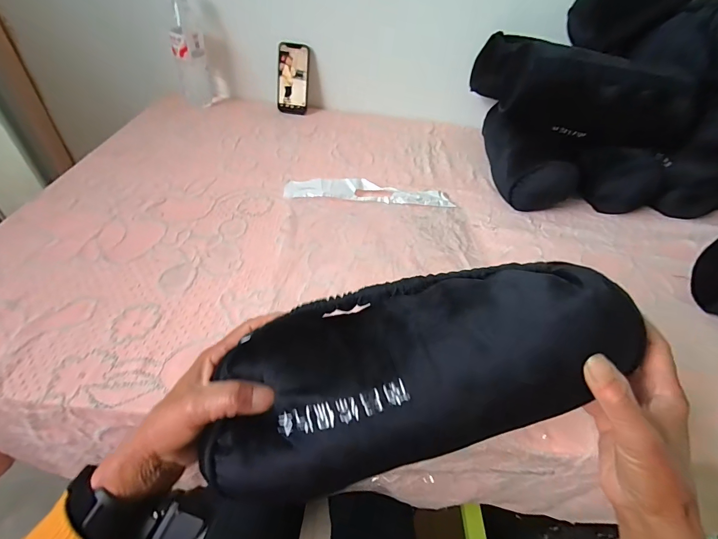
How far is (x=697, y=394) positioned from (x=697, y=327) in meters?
0.12

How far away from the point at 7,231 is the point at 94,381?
0.31 m

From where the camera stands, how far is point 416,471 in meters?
0.33

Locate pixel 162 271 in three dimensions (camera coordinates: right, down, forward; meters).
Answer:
(-0.265, 0.002, 0.483)

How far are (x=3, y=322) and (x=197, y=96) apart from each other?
0.64m

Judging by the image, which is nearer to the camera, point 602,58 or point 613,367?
point 613,367

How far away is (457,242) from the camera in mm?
567

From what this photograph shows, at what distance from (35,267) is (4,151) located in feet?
3.33

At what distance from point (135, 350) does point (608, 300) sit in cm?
44.9

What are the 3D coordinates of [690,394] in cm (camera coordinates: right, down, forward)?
(38.7, 14.5, 41.7)

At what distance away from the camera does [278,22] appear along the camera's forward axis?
0.84m

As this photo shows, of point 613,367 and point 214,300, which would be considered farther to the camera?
point 214,300

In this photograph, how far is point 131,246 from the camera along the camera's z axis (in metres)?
0.51

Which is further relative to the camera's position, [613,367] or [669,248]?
[669,248]

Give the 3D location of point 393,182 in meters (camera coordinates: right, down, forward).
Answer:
(0.068, -0.170, 0.694)

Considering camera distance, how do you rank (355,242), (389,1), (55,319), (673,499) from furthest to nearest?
(389,1) > (355,242) > (55,319) > (673,499)

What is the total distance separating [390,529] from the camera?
45.8 centimetres

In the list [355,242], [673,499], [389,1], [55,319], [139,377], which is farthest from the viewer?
[389,1]

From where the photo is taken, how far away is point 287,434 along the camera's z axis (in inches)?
9.12

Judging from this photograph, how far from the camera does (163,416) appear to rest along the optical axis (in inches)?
10.04

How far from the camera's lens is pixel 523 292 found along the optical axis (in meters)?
0.24

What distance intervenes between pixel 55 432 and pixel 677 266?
0.88m

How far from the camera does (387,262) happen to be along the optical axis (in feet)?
1.71
